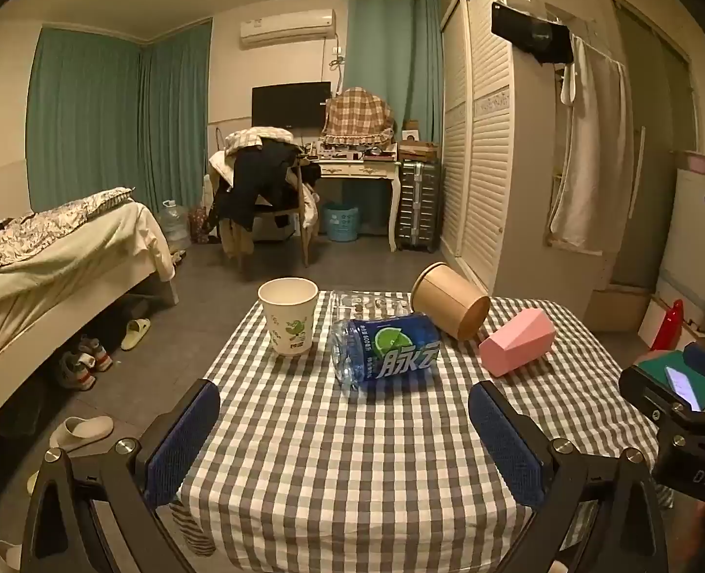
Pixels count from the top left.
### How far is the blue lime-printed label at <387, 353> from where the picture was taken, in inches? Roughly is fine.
Around 12 inches.

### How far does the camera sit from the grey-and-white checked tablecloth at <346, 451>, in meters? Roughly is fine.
Maybe 0.24 meters.

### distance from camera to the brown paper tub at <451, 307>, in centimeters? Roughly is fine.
Maybe 37 centimeters.

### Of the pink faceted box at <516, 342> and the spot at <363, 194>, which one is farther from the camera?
The spot at <363, 194> is the farther one.

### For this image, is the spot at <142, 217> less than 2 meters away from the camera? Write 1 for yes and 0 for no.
1

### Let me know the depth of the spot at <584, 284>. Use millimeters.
Depth: 1154 millimeters.

